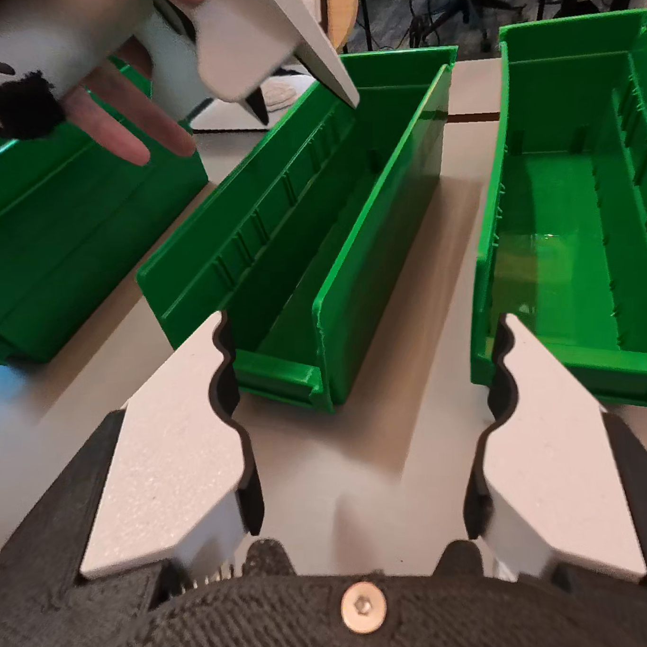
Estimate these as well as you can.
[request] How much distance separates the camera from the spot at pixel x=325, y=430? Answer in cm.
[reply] 23.5
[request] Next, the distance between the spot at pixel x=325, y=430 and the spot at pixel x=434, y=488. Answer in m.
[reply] 0.073
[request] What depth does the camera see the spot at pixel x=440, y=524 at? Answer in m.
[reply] 0.185
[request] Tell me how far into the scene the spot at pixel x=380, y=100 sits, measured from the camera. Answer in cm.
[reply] 35.3
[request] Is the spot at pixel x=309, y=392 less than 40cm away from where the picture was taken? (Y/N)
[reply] Y
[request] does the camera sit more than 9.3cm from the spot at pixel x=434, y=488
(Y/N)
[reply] Y
